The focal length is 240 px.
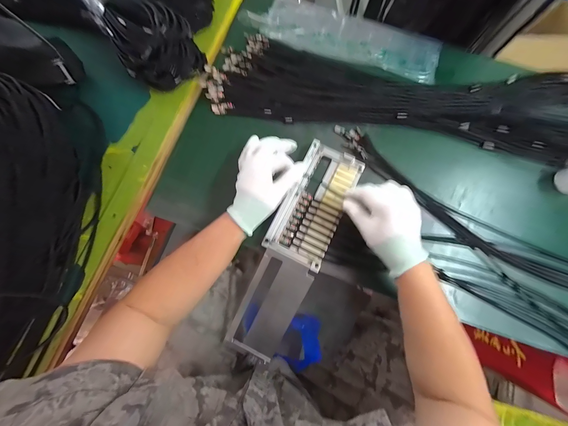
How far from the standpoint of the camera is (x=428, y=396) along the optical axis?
0.324m

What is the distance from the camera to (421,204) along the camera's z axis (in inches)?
16.65

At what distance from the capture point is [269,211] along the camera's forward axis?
35.5cm

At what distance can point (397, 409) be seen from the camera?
35.8 cm

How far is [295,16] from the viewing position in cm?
47.5

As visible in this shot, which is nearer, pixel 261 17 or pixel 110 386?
pixel 110 386

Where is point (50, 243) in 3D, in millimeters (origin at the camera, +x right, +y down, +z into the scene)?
(-344, 44, 351)

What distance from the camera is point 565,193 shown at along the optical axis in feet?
1.322

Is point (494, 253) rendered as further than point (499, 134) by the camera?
No

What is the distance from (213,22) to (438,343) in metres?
0.633

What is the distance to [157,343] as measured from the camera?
13.50 inches

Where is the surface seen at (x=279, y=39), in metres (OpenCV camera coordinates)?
(-0.008, -0.339, 0.467)

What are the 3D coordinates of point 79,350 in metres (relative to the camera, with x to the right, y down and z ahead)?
(-0.246, 0.166, 0.288)

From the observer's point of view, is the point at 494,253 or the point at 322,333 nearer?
the point at 494,253

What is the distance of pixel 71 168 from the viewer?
0.359m

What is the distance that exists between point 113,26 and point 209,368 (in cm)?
58.9

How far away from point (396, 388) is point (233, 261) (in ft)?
1.116

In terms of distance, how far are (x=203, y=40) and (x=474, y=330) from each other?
3.127 feet

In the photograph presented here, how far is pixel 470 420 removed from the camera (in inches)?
11.26

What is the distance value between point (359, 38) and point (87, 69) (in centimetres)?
50.8

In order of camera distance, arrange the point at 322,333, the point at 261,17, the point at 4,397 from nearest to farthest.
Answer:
the point at 4,397 < the point at 261,17 < the point at 322,333

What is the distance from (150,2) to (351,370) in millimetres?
675

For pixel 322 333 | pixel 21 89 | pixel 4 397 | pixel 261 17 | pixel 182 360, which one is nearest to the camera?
pixel 4 397
